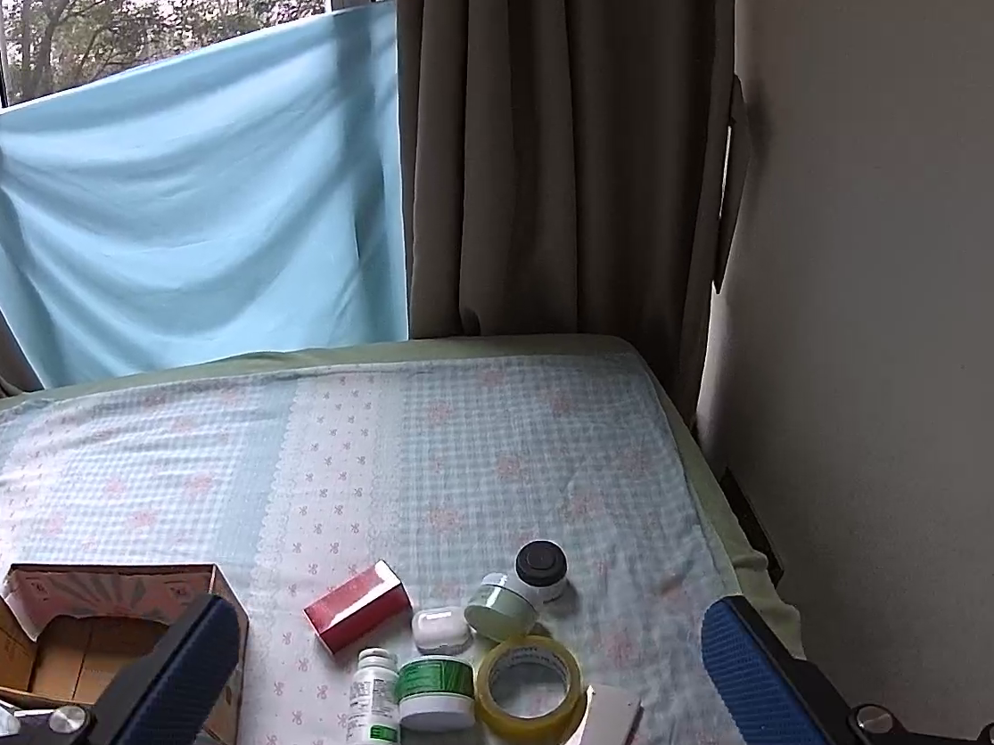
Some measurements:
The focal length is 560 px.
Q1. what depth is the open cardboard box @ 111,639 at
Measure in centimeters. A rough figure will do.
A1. 53 cm.

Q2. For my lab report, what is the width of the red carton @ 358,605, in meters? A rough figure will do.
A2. 0.06 m.

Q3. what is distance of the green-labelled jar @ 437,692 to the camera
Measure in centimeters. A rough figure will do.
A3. 46 cm.

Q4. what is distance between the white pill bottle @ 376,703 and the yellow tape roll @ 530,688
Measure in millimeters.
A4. 154 mm.

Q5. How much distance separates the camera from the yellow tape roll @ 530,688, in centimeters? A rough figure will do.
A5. 51 cm.

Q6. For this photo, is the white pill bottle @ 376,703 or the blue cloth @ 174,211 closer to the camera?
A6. The white pill bottle.

